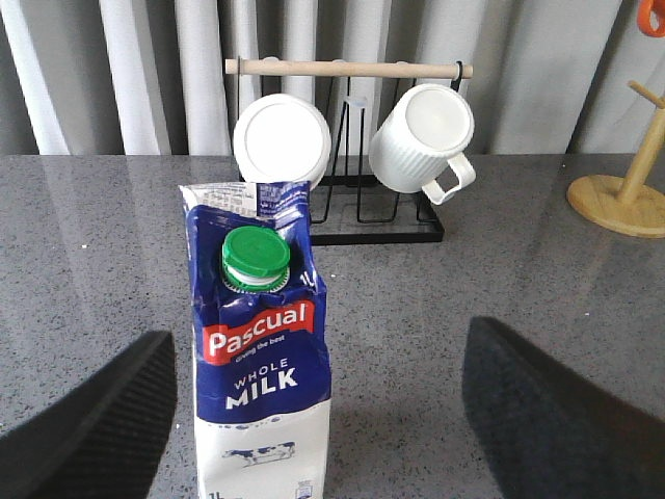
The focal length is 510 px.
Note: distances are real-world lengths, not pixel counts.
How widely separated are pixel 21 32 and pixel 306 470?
0.559m

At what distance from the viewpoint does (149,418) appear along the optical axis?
9.1cm

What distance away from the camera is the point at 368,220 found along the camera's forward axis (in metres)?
0.586

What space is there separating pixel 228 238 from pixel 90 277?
31.7 centimetres

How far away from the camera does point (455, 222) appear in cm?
60.3

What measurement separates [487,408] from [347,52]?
0.604m

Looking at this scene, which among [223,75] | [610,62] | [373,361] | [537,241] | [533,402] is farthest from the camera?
[610,62]

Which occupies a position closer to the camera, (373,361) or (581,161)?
(373,361)

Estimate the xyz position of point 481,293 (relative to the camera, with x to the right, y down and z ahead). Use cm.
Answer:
(14.7, 6.6, 50.4)

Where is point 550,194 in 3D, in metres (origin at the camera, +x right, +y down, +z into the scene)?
(0.284, -0.041, 0.669)

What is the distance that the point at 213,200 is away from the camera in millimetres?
246

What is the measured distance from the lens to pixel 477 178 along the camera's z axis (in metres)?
0.693

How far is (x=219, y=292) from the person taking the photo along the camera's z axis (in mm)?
222

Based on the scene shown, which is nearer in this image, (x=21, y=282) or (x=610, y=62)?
(x=21, y=282)

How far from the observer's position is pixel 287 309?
233mm

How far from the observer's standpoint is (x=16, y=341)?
0.417 meters

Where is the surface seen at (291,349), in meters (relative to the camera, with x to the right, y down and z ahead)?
(-0.020, 0.059, 0.245)

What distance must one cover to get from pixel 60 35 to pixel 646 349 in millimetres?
694

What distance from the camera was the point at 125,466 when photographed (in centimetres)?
8.2

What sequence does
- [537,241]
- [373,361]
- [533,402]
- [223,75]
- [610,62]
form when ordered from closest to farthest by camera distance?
[533,402] → [373,361] → [537,241] → [223,75] → [610,62]

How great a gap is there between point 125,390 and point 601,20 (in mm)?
732

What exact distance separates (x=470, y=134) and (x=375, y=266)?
160 mm
